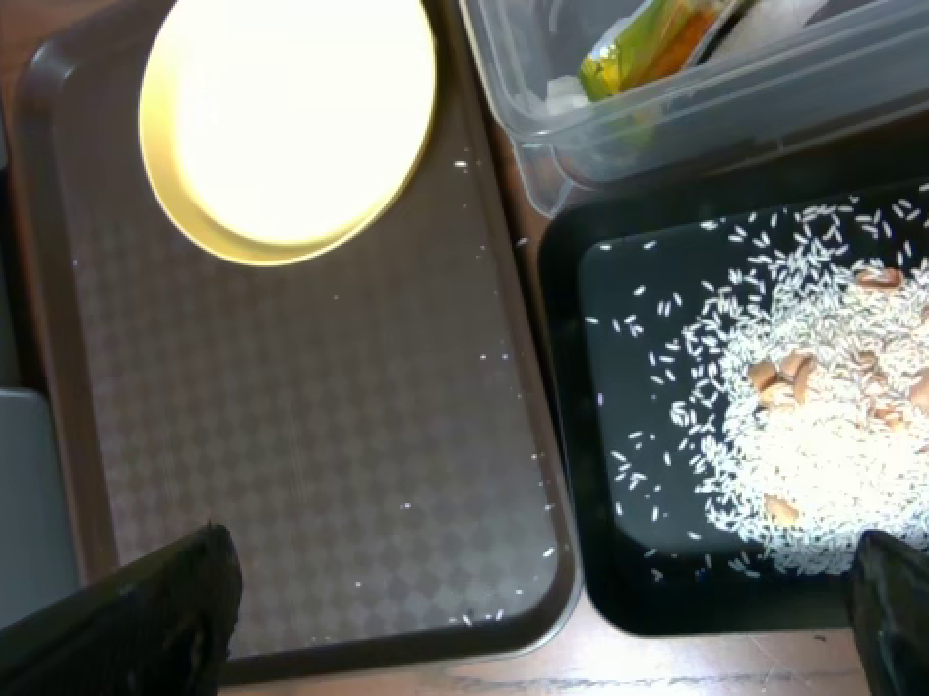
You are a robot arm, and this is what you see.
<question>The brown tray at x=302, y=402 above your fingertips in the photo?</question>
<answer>Yes.</answer>
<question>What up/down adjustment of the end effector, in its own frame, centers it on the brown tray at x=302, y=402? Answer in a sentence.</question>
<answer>In the gripper's own frame, the vertical correction needed to align with the brown tray at x=302, y=402 is 10.2 cm down.</answer>
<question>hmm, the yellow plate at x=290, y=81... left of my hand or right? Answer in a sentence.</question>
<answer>The side of the gripper that the yellow plate is on is the left.</answer>
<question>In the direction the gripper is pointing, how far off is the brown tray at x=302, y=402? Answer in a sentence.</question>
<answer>The forward offset of the brown tray from the gripper's fingertips along the gripper's axis is 23.9 cm.</answer>
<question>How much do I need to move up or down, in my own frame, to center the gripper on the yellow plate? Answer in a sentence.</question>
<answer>The up/down offset of the yellow plate from the tool axis, in the end effector's frame, is 6.1 cm up.</answer>
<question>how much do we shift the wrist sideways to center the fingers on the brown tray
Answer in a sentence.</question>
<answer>With respect to the gripper tips, the lateral displacement of the brown tray is 13.2 cm to the left.</answer>
